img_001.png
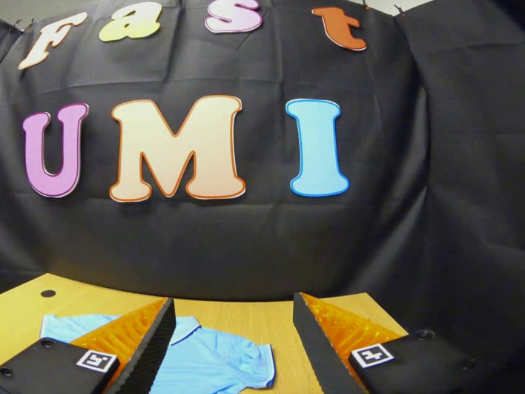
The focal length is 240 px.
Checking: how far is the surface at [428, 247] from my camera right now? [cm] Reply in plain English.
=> Depth: 68.6 centimetres.
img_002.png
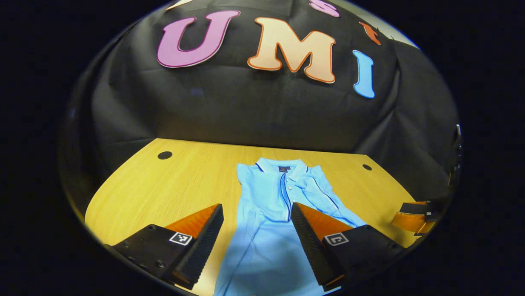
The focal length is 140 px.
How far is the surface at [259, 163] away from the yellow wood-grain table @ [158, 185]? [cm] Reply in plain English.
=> 28.9 centimetres
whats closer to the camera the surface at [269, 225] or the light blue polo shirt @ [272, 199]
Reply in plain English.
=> It's the surface at [269, 225].
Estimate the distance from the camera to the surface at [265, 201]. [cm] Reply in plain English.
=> Roughly 26.3 centimetres from the viewpoint.
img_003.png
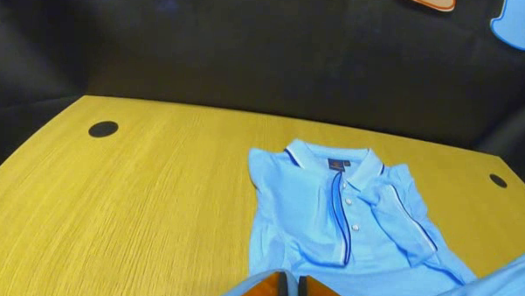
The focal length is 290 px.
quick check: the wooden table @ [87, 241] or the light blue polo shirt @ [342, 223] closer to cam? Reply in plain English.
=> The wooden table is closest.
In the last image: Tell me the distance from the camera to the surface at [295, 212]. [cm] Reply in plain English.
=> Around 30.7 centimetres.
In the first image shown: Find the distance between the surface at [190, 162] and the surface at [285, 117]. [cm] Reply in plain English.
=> That's roughly 29.2 centimetres.
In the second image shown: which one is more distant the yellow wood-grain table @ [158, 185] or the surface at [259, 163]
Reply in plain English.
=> Looks like the surface at [259, 163].
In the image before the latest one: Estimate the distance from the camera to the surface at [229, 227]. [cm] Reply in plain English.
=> About 19.9 centimetres from the camera.
